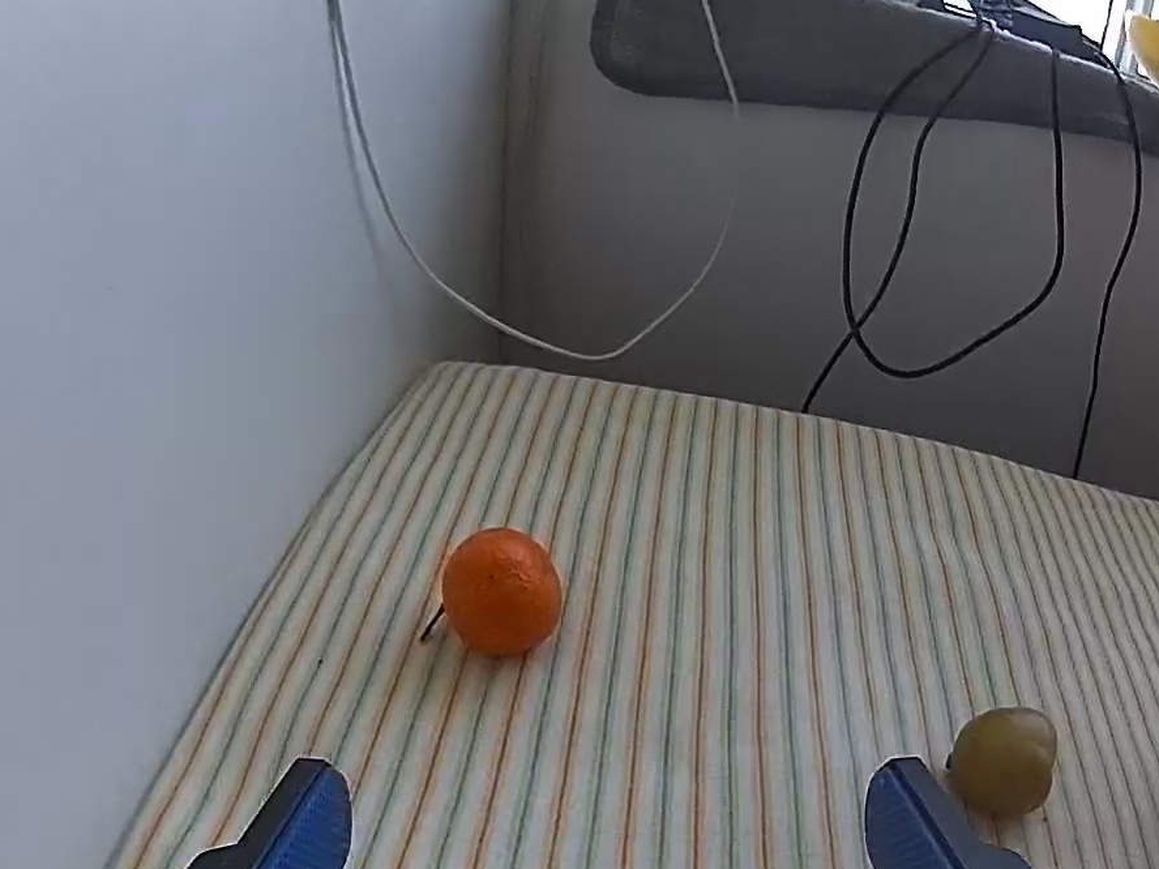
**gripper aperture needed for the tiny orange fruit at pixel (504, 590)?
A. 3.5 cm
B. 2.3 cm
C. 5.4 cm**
A

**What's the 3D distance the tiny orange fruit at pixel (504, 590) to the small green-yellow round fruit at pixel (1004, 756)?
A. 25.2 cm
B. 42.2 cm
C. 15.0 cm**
C

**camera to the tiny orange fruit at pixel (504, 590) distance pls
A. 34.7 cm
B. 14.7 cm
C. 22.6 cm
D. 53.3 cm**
C

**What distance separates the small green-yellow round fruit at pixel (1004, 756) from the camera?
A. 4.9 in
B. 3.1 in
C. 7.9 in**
C

